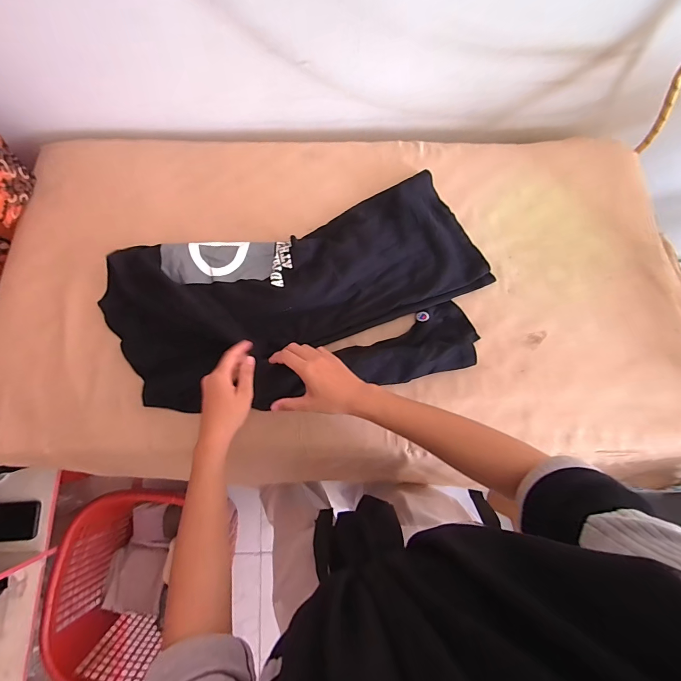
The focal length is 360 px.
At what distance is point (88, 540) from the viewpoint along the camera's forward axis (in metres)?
1.025

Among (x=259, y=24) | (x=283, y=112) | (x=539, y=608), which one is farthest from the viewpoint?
(x=283, y=112)

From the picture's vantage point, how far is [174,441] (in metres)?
0.592

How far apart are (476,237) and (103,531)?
128.9cm

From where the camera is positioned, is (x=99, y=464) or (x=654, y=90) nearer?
(x=99, y=464)

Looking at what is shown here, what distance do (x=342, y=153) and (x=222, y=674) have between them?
763 millimetres

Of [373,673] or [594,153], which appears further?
[594,153]

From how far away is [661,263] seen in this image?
0.683m

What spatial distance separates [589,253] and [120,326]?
0.833 meters

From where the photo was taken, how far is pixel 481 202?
689mm

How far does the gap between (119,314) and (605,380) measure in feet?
2.618

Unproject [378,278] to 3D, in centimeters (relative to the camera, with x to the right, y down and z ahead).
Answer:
(6.1, -11.1, 62.7)

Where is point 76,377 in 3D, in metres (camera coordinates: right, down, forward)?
(-0.424, 0.058, 0.547)

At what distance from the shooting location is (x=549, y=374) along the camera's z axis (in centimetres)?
62.6

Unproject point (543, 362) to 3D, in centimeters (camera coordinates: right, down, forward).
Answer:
(32.8, 3.3, 63.1)

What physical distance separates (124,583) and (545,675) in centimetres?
118.8

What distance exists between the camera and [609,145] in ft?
2.380

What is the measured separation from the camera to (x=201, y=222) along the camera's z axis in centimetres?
64.7

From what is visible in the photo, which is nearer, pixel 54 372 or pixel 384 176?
pixel 54 372

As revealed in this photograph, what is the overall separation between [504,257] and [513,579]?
0.561 metres

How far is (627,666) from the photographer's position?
0.179m

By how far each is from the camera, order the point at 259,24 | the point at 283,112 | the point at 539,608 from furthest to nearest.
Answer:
the point at 283,112 > the point at 259,24 > the point at 539,608

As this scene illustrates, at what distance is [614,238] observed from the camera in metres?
0.694
